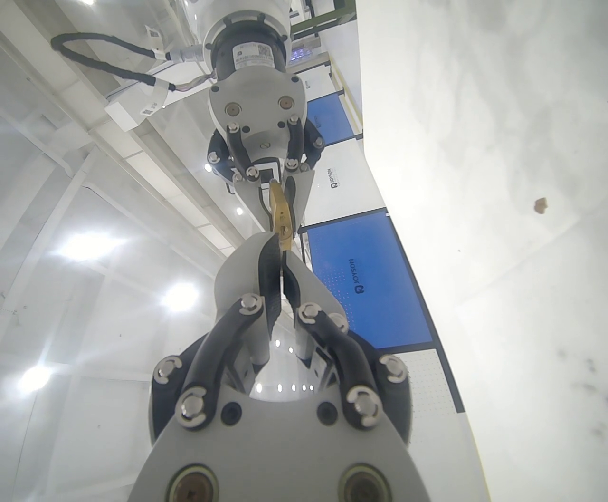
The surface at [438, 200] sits 0.32 meters from the camera.
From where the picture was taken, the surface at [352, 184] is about 2.91 meters away.
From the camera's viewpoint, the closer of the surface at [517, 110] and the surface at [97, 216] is the surface at [517, 110].
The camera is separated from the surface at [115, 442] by 3.35 meters.
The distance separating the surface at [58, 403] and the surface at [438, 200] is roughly 4.90 meters.
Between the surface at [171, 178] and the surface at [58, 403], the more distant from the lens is the surface at [171, 178].
